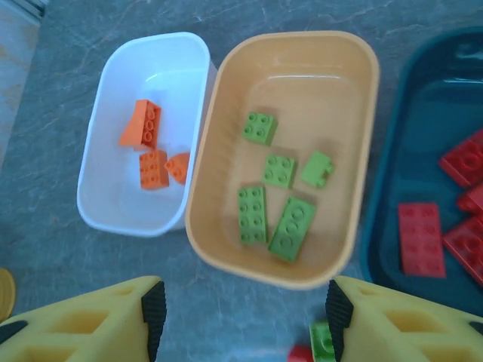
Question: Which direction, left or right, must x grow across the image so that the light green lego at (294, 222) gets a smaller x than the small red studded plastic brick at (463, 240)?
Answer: Right

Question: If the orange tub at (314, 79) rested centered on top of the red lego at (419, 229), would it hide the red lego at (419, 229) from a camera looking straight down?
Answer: Yes

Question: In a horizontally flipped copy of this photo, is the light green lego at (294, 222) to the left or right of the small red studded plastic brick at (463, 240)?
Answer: Right

